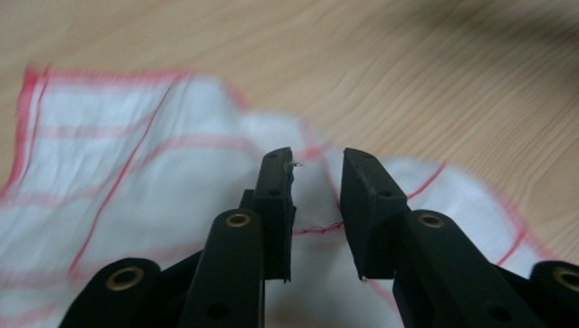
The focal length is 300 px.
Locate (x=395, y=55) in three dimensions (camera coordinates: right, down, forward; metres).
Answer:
(0.070, -0.072, 0.196)

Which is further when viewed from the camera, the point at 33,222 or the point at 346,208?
the point at 33,222

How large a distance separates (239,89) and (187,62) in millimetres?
42

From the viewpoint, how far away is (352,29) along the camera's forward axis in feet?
0.68

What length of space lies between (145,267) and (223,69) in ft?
0.51

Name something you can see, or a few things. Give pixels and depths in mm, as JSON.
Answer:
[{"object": "cloth", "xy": [129, 170], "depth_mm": 160}]

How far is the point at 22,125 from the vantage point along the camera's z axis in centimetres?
17.2

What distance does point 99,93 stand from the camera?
18.1cm

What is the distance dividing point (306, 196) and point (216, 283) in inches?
4.11

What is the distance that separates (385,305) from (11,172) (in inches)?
8.03

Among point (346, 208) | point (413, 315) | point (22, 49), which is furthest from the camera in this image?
point (22, 49)

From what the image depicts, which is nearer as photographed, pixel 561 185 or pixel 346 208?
pixel 346 208

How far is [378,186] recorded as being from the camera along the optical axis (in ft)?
0.26

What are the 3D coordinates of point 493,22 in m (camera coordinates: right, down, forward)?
(0.146, -0.101, 0.210)

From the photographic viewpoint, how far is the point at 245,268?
0.186 ft

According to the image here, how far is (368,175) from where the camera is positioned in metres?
0.09

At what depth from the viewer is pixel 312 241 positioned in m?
0.14

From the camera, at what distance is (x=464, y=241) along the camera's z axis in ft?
0.21
